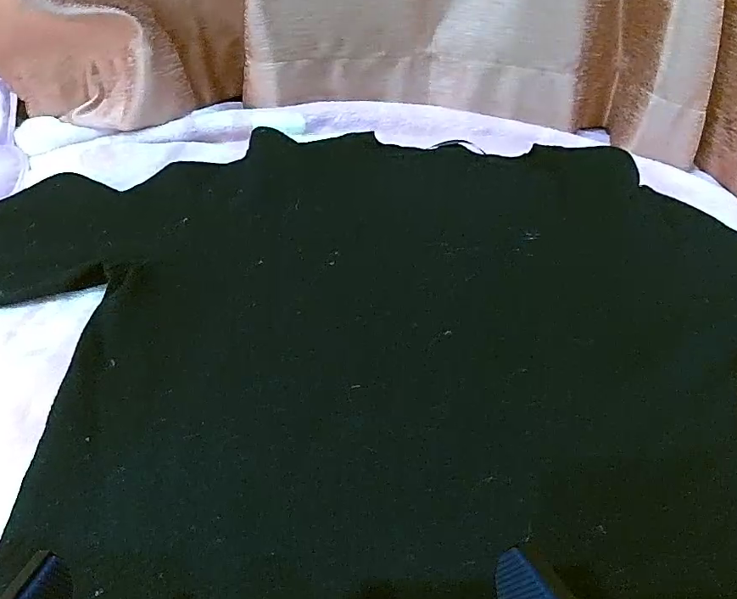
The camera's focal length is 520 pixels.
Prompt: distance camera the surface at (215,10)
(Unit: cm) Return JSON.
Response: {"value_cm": 39.0}

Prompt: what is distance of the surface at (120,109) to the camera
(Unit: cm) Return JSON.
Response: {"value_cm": 39.3}

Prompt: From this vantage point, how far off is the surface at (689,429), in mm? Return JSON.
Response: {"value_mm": 202}

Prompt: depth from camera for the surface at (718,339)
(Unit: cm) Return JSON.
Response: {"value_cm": 24.5}

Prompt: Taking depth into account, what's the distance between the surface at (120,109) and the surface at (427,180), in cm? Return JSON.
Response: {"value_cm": 26.2}

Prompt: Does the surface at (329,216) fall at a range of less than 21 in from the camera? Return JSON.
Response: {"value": true}

